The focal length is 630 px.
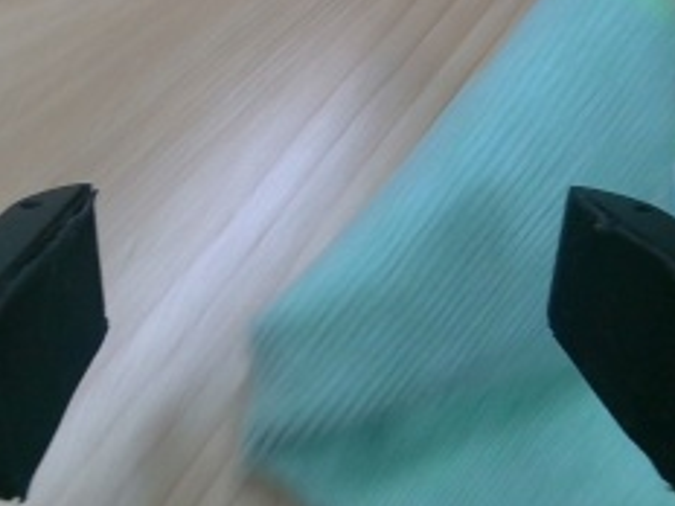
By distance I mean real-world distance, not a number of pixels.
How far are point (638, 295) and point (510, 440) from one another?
0.259ft

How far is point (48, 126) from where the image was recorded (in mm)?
174

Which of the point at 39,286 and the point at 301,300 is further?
the point at 301,300

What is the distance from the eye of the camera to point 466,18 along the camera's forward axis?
8.60 inches

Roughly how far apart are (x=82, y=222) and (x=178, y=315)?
0.068m

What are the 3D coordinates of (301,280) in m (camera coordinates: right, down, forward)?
(-0.010, 0.007, 0.164)

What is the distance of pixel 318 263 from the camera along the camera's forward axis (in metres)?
0.167

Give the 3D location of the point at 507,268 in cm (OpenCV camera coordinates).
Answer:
(4.2, 0.4, 16.0)

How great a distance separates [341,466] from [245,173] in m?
0.083

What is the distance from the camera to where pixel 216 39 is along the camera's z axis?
0.196 meters

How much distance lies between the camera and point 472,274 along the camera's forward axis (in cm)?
15.9

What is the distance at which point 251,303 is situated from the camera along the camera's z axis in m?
0.163

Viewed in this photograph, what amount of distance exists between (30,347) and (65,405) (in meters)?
0.015

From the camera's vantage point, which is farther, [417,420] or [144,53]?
[144,53]

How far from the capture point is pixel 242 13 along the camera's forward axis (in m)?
0.203

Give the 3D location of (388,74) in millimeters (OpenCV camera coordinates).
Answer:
(16, -57, 202)

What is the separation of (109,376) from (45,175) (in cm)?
6.0

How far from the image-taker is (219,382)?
0.504ft

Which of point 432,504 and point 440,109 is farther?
point 440,109

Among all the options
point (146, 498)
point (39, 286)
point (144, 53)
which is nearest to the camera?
point (39, 286)

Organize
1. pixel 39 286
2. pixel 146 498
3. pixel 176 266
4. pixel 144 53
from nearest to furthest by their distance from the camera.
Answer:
pixel 39 286 → pixel 146 498 → pixel 176 266 → pixel 144 53

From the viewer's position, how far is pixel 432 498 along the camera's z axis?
14.9 centimetres

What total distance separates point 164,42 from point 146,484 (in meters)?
0.130
